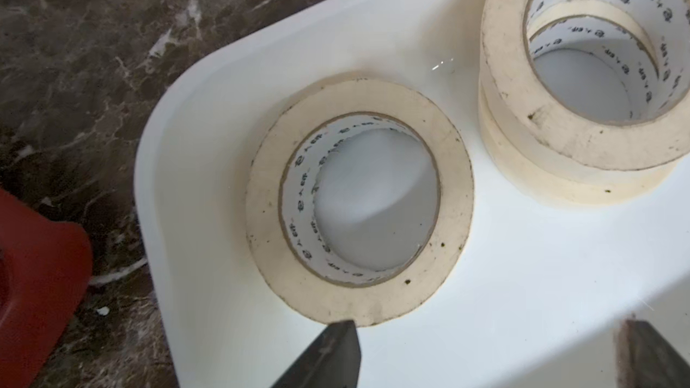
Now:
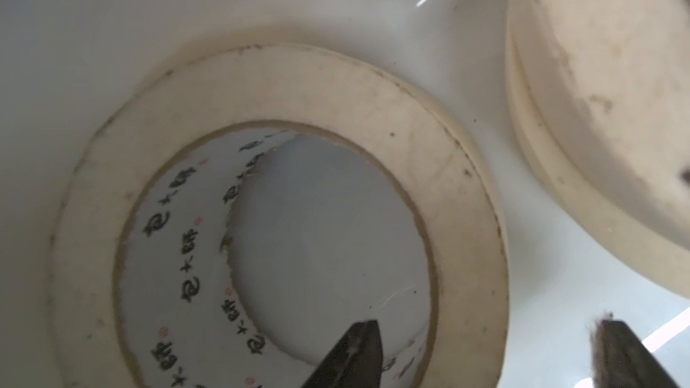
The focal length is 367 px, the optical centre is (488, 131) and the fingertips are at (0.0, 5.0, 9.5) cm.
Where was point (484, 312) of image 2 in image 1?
[461, 205]
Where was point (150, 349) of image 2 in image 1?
[288, 224]
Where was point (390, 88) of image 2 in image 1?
[424, 100]
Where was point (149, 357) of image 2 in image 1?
[289, 227]
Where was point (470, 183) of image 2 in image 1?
[458, 144]
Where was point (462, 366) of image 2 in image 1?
[450, 231]
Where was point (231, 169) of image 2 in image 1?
[329, 144]
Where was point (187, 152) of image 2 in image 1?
[326, 124]
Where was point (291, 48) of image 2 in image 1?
[380, 80]
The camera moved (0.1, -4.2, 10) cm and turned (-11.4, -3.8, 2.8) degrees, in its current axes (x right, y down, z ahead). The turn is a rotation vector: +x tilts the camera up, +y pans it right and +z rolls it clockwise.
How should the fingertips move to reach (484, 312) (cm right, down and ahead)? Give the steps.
Match in image 1: (461, 205)
Lens distortion: small
Corrected for the turn = (461, 205) rotated by (11.4, 3.8, -2.8) degrees = (488, 132)
Parallax in y = 132 - 312 = -180 px
Pixels from centre = 132 - 131 = 1 px
Depth = (focal length × move down - pixels from centre × move ahead) / parallax = (367 × (-4.2) - 1 × 10) / (-180) = (-1541.4 - 10) / (-180) = -1551.4 / (-180) = 8.6 cm
Right of the camera ≈ -0.1 cm
Down from the camera ≈ 4.0 cm
Offset = (right, down, depth) - fingertips = (-0.1, 4.0, 8.6) - (0.0, 5.0, 9.5) = (-0.1, -1.0, -0.9) cm
Is that point where the fingertips would close? maybe
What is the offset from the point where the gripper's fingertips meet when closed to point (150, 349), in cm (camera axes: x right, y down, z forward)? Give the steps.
Match in image 1: (288, 224)
Lens distortion: small
Corrected for the turn = (288, 224) rotated by (11.4, 3.8, -2.8) degrees = (327, 156)
Parallax in y = 156 - 349 = -193 px
Pixels from centre = 156 - 131 = 25 px
Depth = (focal length × move down - pixels from centre × move ahead) / parallax = (367 × (-4.2) - 25 × 10) / (-193) = (-1541.4 - 250) / (-193) = -1791.4 / (-193) = 9.3 cm
Right of the camera ≈ -8.6 cm
Down from the camera ≈ 5.2 cm
Offset = (right, down, depth) - fingertips = (-8.6, 5.2, 9.3) - (0.0, 5.0, 9.5) = (-8.6, 0.2, -0.2) cm
Is that point where the fingertips would close? no
